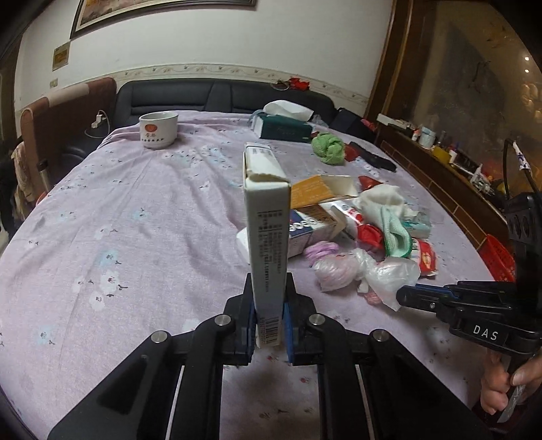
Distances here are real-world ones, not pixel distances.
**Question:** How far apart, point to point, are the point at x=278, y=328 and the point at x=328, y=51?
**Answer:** A string stretched from the point at x=278, y=328 to the point at x=328, y=51 would measure 199.5cm.

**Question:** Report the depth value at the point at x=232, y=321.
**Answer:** The estimated depth of the point at x=232, y=321 from the camera is 7.8cm.

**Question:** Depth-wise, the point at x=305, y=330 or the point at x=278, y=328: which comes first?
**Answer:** Of the point at x=305, y=330 and the point at x=278, y=328, the lower depth value goes to the point at x=305, y=330.

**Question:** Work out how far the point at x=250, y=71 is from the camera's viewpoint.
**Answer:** The camera sees the point at x=250, y=71 at a depth of 136.2cm.

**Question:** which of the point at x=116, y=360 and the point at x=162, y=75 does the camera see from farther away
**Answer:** Between the point at x=116, y=360 and the point at x=162, y=75, the greater distance from the camera belongs to the point at x=162, y=75.

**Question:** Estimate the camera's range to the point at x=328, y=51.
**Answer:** The depth of the point at x=328, y=51 is 126.8cm.

